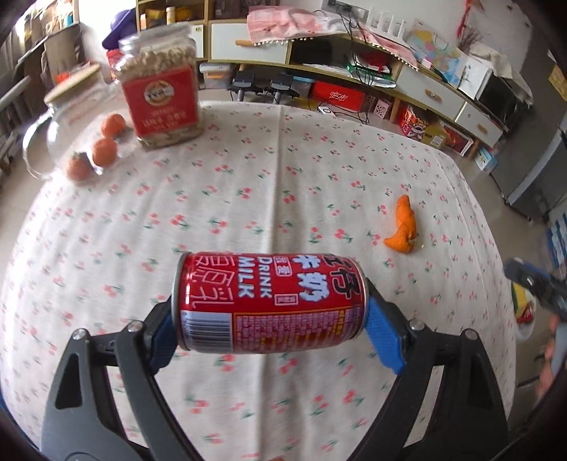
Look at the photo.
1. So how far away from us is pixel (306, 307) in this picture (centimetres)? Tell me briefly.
It's 8.7 centimetres away.
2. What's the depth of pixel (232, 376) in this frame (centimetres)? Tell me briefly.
I'd say 12.4 centimetres.
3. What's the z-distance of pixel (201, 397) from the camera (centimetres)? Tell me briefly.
11.1 centimetres from the camera.
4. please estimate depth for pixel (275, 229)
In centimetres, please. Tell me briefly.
Looks like 19.2 centimetres.
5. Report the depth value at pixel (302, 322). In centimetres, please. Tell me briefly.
Close to 8.5 centimetres.
